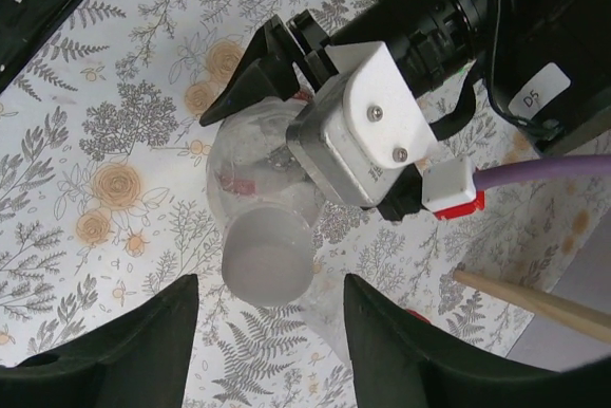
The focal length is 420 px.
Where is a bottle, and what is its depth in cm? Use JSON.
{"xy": [250, 169], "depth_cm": 17.7}
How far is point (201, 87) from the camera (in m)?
0.37
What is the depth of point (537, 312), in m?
0.44
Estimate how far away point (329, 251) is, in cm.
46.0
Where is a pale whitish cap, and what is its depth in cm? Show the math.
Pixel: (267, 261)
Endpoints: (267, 205), (267, 306)
Apparent size = 306 − 205 = 101 px
True size ≈ 3.5 cm
Distance = focal length × true size ÷ apparent size = 420 × 3.5 ÷ 101 = 14.6 cm
